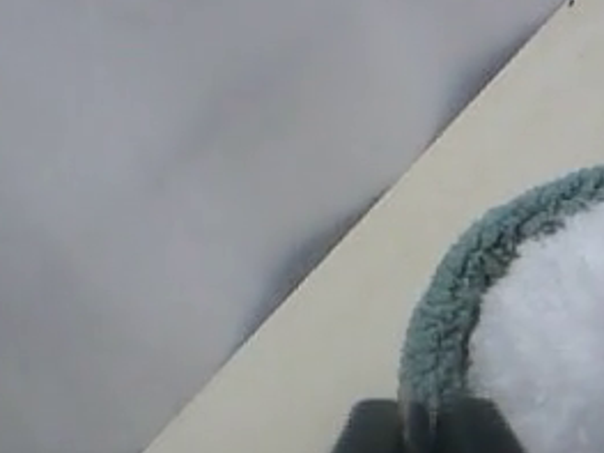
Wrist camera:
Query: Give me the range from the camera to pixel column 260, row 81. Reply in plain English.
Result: From the lens, pixel column 260, row 81 is about 628 millimetres away.
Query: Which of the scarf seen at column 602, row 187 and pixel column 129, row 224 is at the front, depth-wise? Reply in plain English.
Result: Weighing the scarf seen at column 602, row 187 against pixel column 129, row 224 for camera distance, the nearer is the scarf seen at column 602, row 187.
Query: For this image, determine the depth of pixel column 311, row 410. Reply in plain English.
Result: Looking through the camera, pixel column 311, row 410 is about 579 millimetres away.
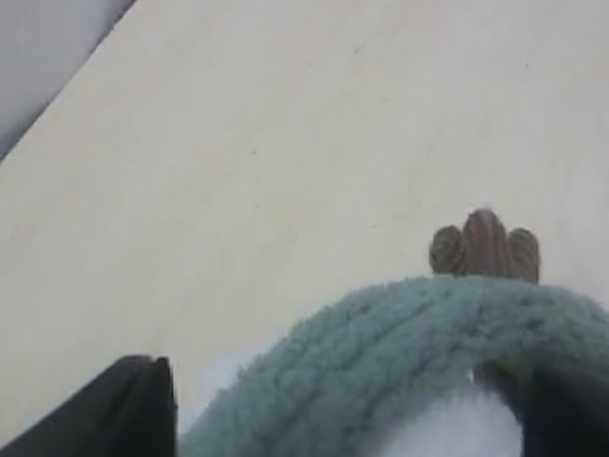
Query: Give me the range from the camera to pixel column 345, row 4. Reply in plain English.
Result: From the lens, pixel column 345, row 4 is about 492 millimetres away.
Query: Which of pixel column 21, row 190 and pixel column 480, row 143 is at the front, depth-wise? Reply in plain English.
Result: Weighing pixel column 21, row 190 against pixel column 480, row 143 for camera distance, the nearer is pixel column 480, row 143.
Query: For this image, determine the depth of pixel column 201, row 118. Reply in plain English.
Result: Looking through the camera, pixel column 201, row 118 is about 478 millimetres away.
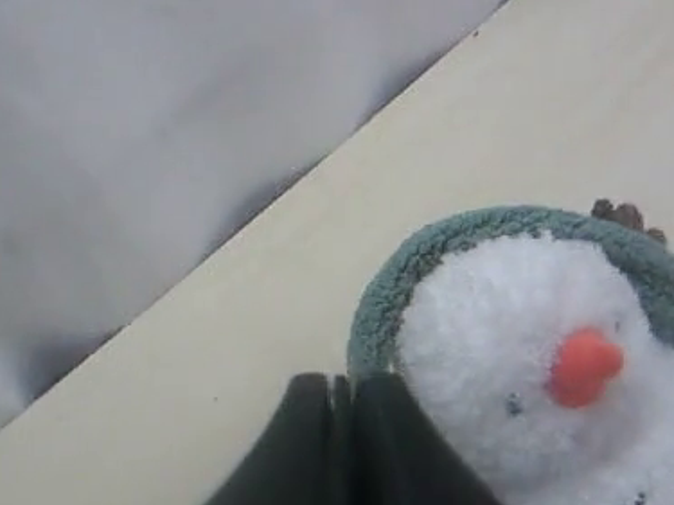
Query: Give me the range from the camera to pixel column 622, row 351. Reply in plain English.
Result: From the lens, pixel column 622, row 351 is about 322 millimetres away.
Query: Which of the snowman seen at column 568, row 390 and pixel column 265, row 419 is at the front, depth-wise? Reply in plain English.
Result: Weighing the snowman seen at column 568, row 390 against pixel column 265, row 419 for camera distance, the nearer is the snowman seen at column 568, row 390.
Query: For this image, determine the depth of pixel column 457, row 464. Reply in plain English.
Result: Looking through the camera, pixel column 457, row 464 is about 91 millimetres away.
